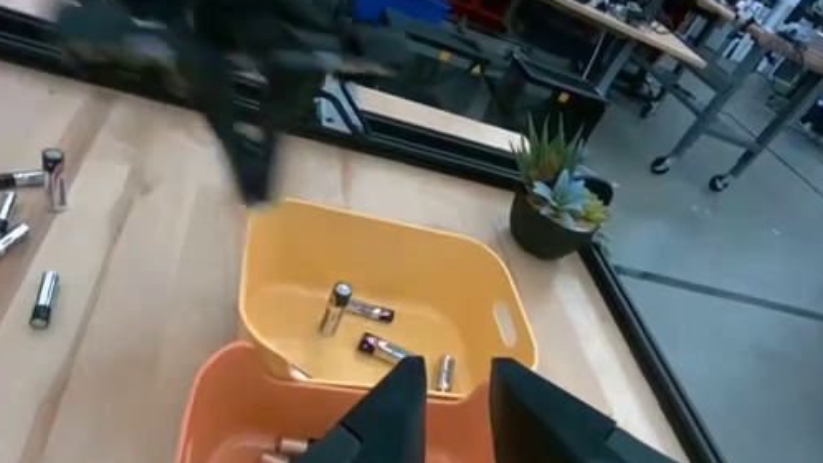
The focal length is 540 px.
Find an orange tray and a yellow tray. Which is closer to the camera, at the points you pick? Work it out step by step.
Orange tray: at (252, 407), depth ≈ 31.2 cm
Yellow tray: at (422, 270), depth ≈ 44.4 cm
Compare the depths: 31.2 < 44.4
Closer: orange tray
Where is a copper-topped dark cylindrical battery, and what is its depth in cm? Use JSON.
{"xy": [53, 159], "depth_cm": 37.1}
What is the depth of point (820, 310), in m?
2.836
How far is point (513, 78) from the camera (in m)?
2.372
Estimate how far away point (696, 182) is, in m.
3.547
